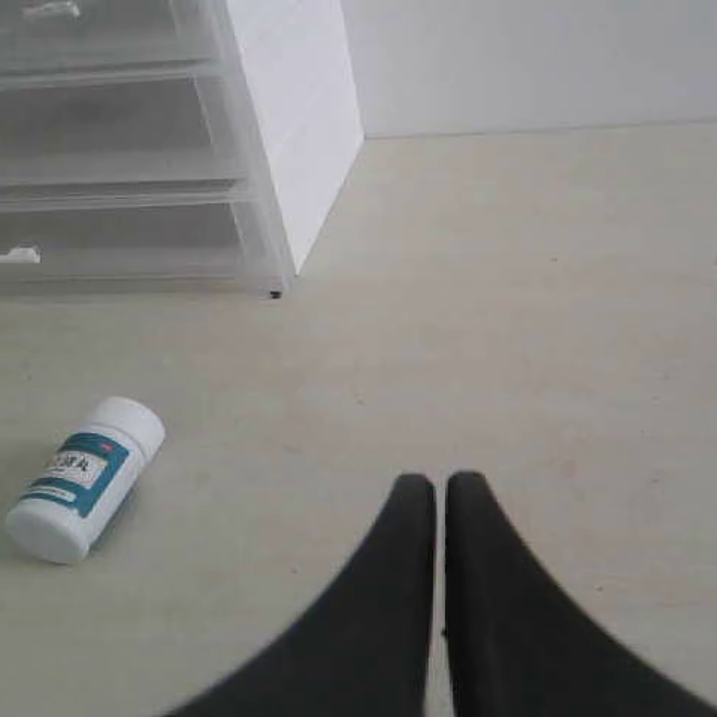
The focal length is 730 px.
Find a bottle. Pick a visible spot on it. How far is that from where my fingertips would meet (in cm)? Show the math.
Where the fingertips would meet: at (443, 523), depth ≈ 12.0 cm
Bottle: at (85, 478), depth ≈ 33.0 cm
Ahead = object depth − fingertip depth = 33.0 − 12.0 = 21.0 cm
Right of the fingertips ≈ -16.0 cm
Down from the fingertips ≈ 3.5 cm
Total distance = √(ahead² + right² + down²) = √(21.0² + (-16.0)² + 3.5²) = 26.6 cm
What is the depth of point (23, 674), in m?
0.294
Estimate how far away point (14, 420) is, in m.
0.422
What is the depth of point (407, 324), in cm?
45.7
